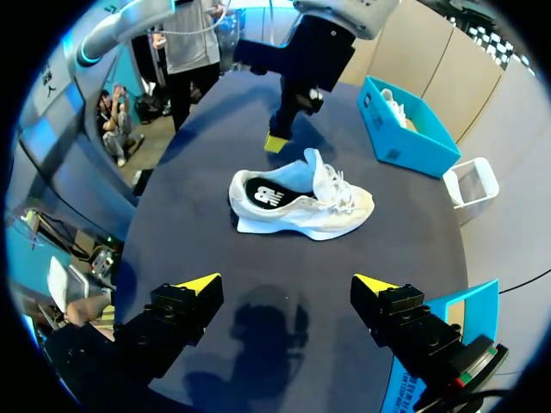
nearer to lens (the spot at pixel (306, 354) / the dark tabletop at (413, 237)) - The spot at pixel (306, 354).
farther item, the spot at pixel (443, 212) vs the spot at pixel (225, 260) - The spot at pixel (443, 212).
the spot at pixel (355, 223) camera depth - 33.7 centimeters.
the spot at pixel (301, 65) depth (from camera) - 13.4 centimeters.
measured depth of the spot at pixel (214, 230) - 34.9 centimeters.
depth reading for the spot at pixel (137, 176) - 86.2 centimeters.
